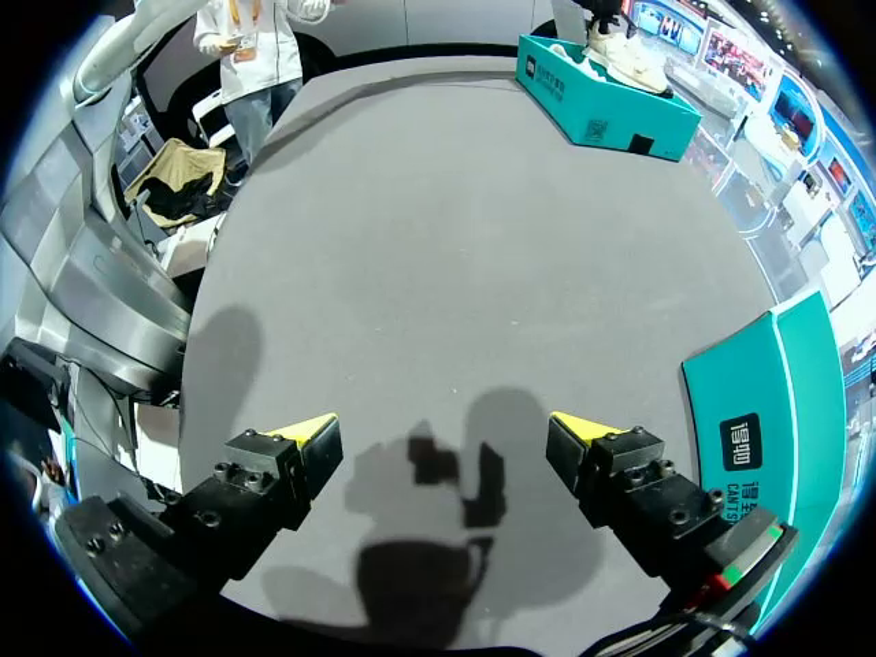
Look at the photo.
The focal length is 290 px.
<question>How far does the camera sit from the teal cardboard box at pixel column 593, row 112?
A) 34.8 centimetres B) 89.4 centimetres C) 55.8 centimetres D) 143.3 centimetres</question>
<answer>A</answer>
